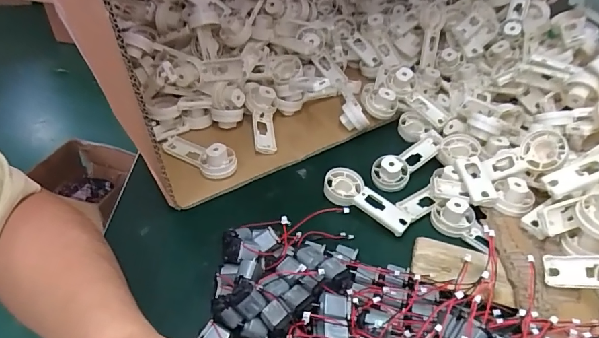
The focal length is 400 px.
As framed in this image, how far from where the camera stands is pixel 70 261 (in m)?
0.26

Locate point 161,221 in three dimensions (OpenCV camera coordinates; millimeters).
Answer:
(-137, 52, 398)

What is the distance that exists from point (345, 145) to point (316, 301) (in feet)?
0.82

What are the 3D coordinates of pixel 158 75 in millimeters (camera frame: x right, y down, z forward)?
(-156, -103, 442)

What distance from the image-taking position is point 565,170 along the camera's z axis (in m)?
0.36

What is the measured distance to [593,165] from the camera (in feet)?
1.19

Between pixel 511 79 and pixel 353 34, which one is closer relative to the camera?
pixel 511 79

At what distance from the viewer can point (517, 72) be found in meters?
0.49

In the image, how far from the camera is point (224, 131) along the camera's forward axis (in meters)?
0.49

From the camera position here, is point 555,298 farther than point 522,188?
No

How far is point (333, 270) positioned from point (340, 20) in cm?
42.3

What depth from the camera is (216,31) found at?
0.51m

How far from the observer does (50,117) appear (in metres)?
2.29

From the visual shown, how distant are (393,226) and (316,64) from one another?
11.14 inches

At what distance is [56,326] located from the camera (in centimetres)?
24.8

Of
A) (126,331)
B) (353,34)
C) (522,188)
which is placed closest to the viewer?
(126,331)

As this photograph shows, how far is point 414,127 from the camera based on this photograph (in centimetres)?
50.1

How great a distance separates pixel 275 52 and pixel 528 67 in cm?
31.9

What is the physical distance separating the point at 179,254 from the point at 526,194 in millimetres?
332

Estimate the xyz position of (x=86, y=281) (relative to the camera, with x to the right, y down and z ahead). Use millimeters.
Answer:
(-132, 70, 247)

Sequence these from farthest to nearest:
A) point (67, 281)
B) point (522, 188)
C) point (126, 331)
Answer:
point (522, 188) > point (67, 281) > point (126, 331)

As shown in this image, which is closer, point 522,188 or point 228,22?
point 522,188

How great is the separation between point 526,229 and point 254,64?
36.1 cm
